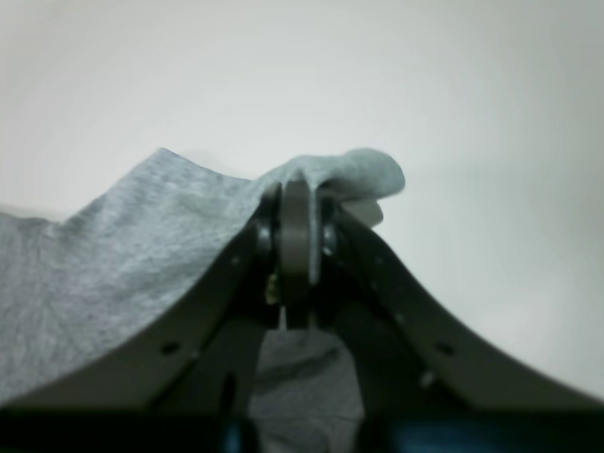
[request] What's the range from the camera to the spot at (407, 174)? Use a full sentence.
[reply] The distance between the lens and the spot at (407, 174) is 7.4 inches.
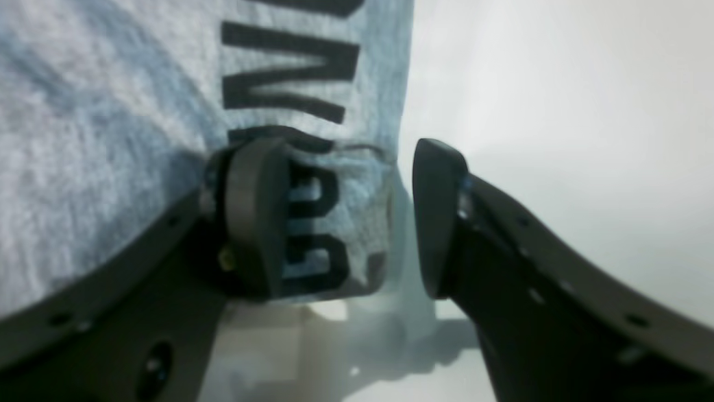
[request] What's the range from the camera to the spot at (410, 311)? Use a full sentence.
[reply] The distance between the lens and the spot at (410, 311) is 5.4 inches.
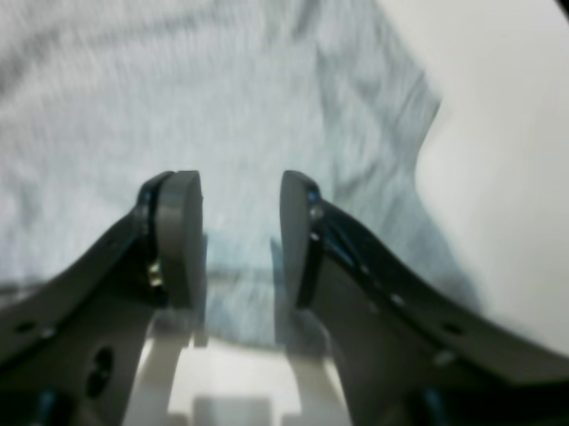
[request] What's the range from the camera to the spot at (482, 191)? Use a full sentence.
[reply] The distance between the lens and the spot at (482, 191) is 7.5 inches.
